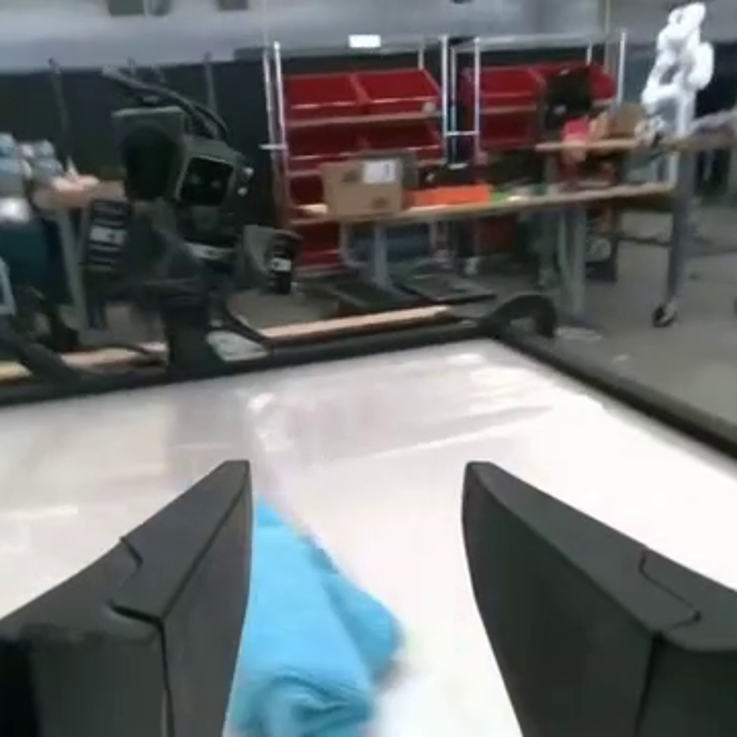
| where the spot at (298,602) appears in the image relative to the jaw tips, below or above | below |
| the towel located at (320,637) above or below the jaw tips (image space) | below |
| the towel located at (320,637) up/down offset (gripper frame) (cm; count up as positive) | -16 |
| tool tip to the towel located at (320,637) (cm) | 21 |
